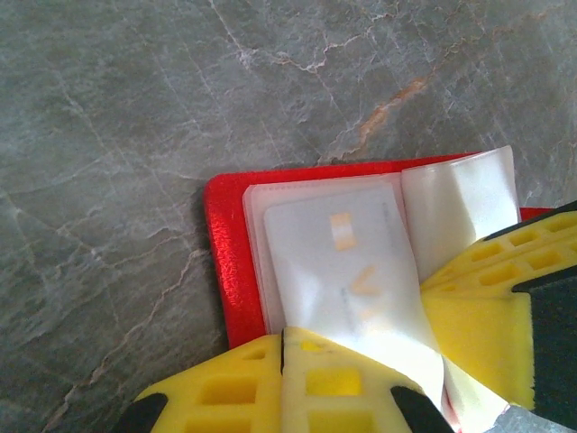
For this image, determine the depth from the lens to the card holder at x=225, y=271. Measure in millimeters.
Its depth is about 90 mm.
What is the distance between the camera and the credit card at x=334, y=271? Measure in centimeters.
10.4 cm or so.
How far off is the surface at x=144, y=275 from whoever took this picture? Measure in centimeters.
Depth: 8.4 cm.
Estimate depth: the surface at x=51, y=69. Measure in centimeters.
Depth: 8.0 cm.
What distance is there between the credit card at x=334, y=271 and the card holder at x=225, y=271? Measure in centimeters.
About 3.3 cm.
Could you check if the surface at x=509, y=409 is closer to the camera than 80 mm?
no
